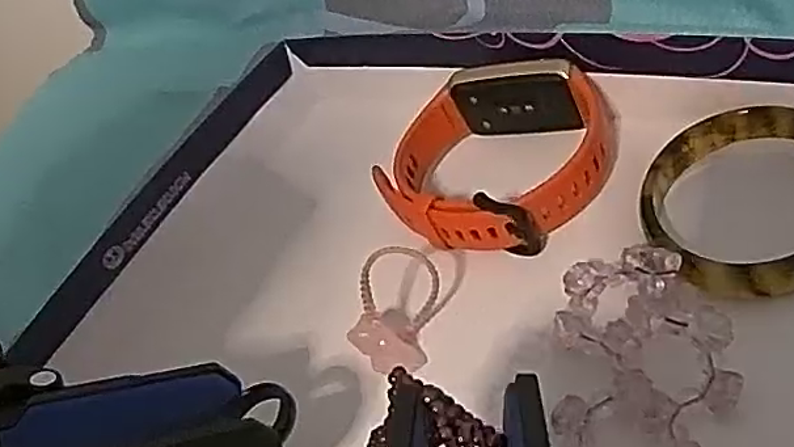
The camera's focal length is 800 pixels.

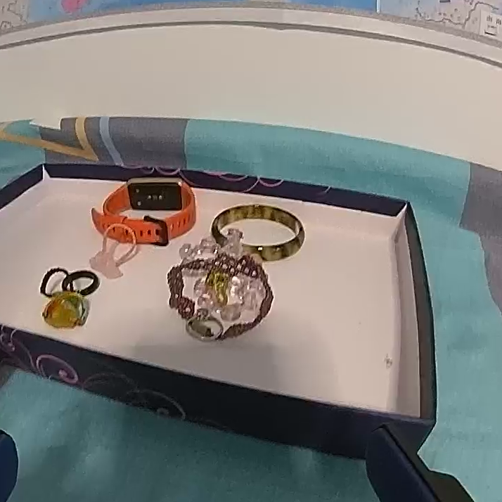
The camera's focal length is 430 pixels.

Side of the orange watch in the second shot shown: left.
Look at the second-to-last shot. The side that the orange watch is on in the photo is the right.
